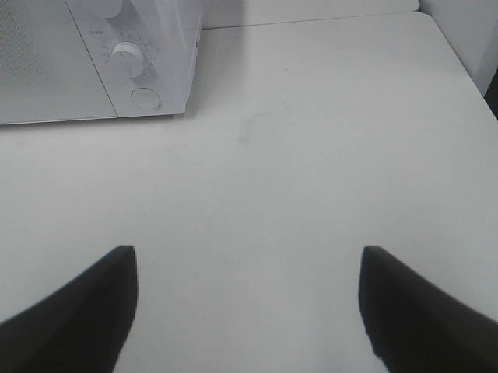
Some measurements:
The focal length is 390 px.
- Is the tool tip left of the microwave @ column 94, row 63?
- No
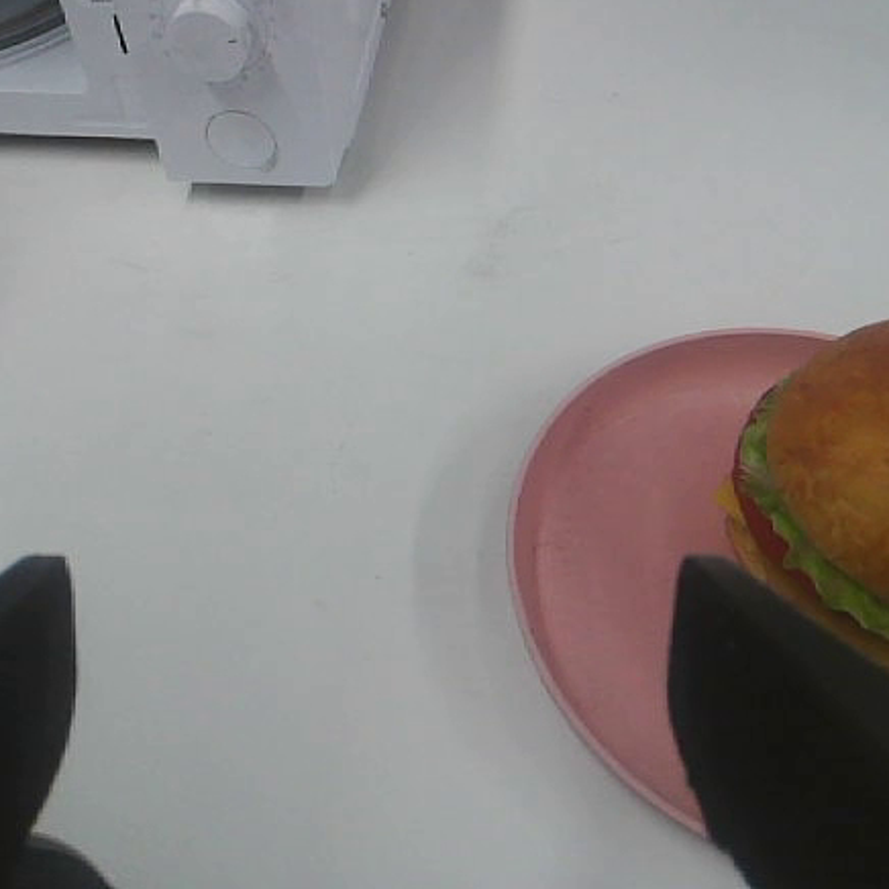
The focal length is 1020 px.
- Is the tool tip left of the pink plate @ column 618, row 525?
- Yes
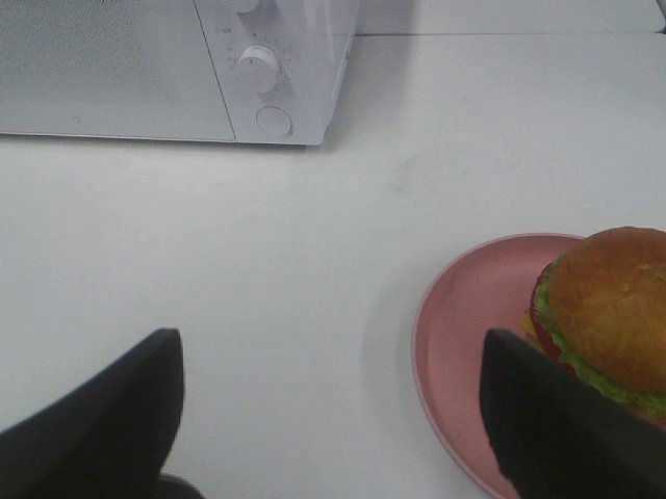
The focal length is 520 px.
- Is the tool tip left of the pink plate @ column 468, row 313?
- Yes
